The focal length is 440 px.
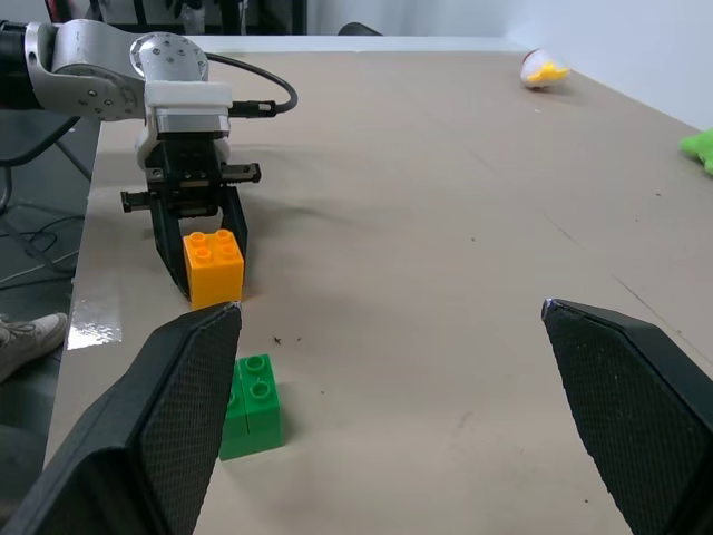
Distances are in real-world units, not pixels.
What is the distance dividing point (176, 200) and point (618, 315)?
0.272 metres

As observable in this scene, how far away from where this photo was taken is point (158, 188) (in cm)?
28.3

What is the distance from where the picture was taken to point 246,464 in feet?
0.678

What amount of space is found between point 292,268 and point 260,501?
0.159 meters

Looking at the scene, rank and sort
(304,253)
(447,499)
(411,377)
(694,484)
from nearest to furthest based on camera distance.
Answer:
1. (694,484)
2. (447,499)
3. (411,377)
4. (304,253)

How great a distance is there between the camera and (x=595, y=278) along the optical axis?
13.45 inches

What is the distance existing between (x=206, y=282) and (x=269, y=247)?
81mm

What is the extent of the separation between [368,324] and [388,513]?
112 mm

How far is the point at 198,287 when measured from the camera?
0.841 feet

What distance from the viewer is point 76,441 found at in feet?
0.185

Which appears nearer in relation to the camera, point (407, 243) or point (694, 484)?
point (694, 484)

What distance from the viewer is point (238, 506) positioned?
0.628ft

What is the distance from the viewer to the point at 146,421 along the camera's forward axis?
0.058 meters

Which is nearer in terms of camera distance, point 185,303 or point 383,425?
point 383,425

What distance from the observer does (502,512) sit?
7.80 inches

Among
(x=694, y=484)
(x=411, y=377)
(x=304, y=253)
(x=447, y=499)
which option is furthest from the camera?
(x=304, y=253)

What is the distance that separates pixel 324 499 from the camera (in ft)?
0.647

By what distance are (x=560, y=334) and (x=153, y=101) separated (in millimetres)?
238

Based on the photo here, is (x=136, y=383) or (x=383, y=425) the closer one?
(x=136, y=383)

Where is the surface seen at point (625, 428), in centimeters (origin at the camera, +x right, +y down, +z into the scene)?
(4.5, 2.7, 7.3)

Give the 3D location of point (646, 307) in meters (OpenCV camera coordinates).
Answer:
(0.215, 0.030, 0.321)

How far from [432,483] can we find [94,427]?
0.184m

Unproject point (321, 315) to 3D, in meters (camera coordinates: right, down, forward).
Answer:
(-0.020, 0.031, 0.282)
